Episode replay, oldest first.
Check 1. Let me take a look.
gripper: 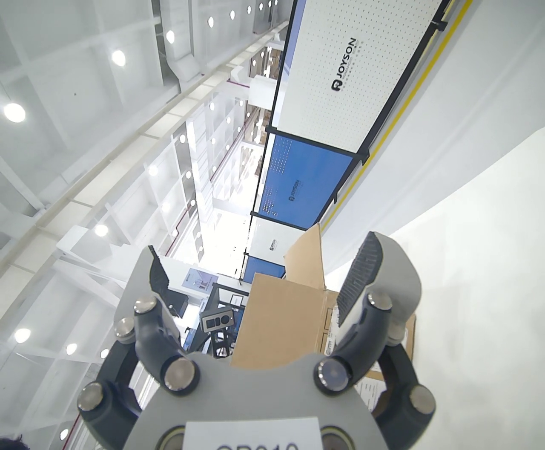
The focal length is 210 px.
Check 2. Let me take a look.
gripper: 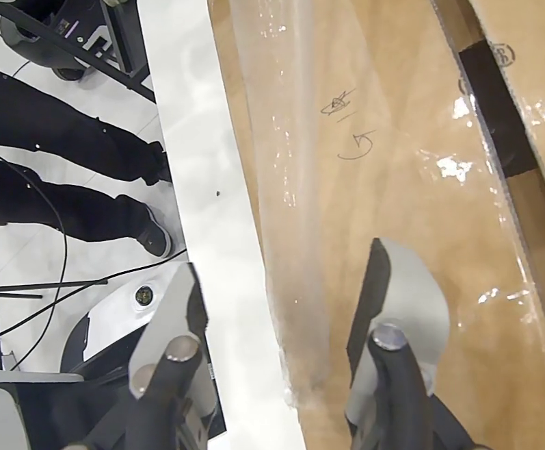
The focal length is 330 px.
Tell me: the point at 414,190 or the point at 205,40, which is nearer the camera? The point at 414,190
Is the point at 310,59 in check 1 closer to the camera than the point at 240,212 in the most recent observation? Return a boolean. False
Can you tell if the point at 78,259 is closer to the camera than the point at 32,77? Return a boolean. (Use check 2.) True
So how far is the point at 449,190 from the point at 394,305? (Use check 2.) 0.07 meters
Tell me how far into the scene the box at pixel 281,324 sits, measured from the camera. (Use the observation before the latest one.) 0.31 meters
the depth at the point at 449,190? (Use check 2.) 0.13 meters
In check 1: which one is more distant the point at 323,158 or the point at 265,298 The point at 323,158
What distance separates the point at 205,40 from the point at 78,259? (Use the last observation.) 1.23 meters
